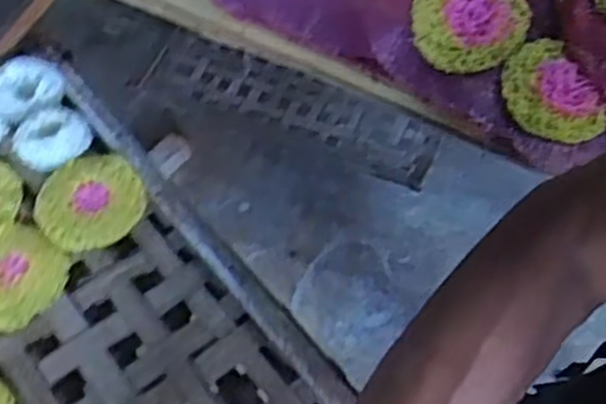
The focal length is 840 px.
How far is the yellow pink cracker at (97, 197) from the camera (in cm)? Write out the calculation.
Endpoints: (34, 203), (147, 203)
True size: about 8.3 cm
Size in pixels = 147 - 34 = 113 px
Distance from the camera = focal length * true size / size in pixels = 840 * 8.3 / 113 = 61.7 cm
